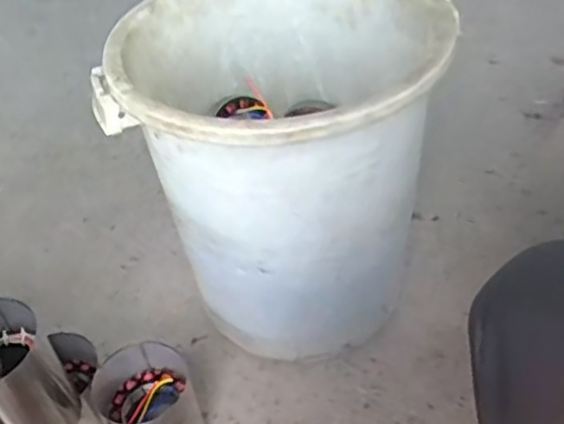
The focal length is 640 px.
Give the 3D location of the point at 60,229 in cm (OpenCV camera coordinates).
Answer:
(-43.7, 3.5, 126.2)

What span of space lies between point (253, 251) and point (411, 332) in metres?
0.37

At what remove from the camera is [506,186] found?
4.147 ft

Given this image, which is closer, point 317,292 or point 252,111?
point 317,292

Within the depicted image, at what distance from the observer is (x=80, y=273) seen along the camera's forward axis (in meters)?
1.18

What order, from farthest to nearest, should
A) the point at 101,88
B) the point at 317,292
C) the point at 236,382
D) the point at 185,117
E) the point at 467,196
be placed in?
the point at 467,196
the point at 236,382
the point at 317,292
the point at 101,88
the point at 185,117

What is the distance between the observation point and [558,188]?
126.4 centimetres

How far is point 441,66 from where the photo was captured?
65.8 cm

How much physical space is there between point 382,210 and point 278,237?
0.476 ft

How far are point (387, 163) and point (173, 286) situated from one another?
52.9cm

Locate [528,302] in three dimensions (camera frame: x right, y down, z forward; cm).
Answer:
(18.0, 6.6, 47.4)

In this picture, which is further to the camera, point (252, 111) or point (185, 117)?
point (252, 111)

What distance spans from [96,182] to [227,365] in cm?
60.1

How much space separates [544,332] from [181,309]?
726 millimetres

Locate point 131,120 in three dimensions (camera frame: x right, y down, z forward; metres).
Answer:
(-0.168, -0.102, 0.718)

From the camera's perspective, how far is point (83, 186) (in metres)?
1.43

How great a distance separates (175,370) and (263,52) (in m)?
0.49

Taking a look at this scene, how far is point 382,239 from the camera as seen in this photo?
0.87 m

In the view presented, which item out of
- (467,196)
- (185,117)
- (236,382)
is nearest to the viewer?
(185,117)

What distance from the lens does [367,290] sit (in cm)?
91.6

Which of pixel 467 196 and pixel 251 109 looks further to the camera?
pixel 467 196

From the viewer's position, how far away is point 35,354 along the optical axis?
695 mm

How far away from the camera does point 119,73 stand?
2.373ft
